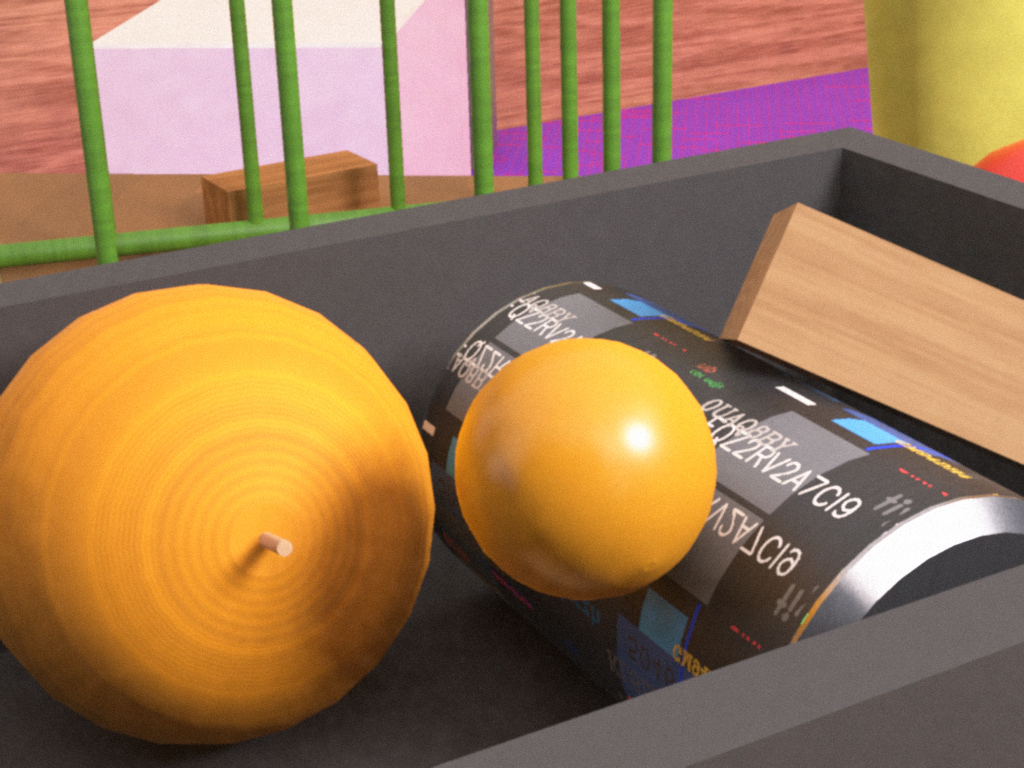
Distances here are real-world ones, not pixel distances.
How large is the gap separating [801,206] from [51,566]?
13.8 centimetres

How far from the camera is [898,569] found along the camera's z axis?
24.6 cm

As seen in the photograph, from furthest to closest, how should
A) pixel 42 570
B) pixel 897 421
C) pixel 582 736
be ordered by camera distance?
1. pixel 897 421
2. pixel 42 570
3. pixel 582 736

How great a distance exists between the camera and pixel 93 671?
28.0 cm

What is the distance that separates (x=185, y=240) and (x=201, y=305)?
29.9 cm

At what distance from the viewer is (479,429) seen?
25.3 centimetres

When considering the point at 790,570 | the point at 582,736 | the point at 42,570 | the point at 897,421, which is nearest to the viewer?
the point at 582,736

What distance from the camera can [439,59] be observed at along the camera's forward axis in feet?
6.727

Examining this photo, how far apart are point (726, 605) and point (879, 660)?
0.057 meters

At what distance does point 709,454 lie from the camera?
25.5 cm

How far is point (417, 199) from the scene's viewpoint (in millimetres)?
640

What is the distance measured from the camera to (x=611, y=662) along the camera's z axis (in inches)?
11.28

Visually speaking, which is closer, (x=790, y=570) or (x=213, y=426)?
(x=790, y=570)

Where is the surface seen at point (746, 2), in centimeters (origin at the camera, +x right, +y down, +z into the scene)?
(51.3, -83.4, 376.9)

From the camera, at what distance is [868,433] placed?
0.277 metres

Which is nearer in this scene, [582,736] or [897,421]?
[582,736]

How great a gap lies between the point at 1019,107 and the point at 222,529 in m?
0.328

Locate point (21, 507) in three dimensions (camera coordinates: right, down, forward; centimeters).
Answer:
(-7.9, 2.0, 27.8)

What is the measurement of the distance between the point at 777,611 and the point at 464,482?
4.9 centimetres

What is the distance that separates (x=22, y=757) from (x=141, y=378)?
82 mm

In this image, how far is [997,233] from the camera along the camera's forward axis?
37.0 cm

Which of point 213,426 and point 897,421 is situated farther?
point 897,421

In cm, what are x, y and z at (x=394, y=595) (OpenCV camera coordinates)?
(-2.0, 3.6, 29.6)
